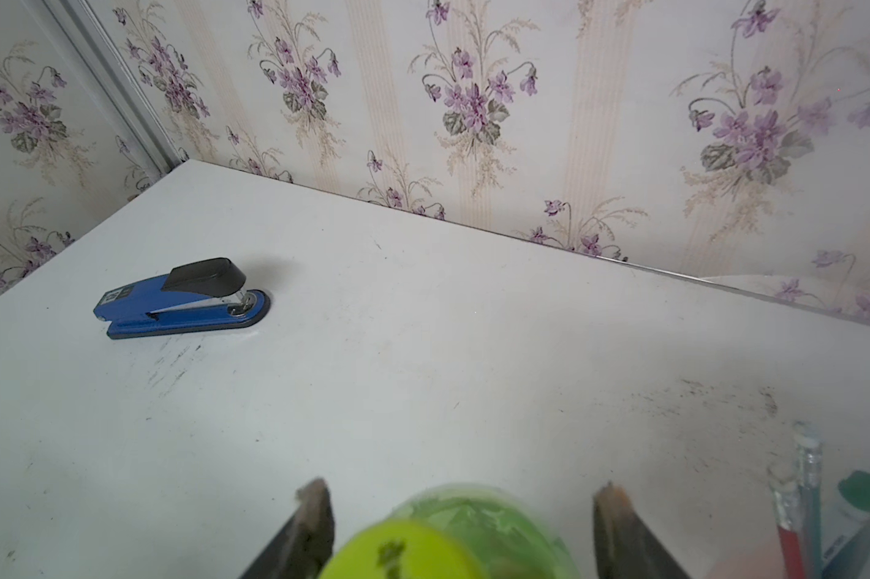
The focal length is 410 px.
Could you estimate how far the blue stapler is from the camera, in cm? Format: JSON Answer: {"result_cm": 37.4}
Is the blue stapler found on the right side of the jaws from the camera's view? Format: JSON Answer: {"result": false}
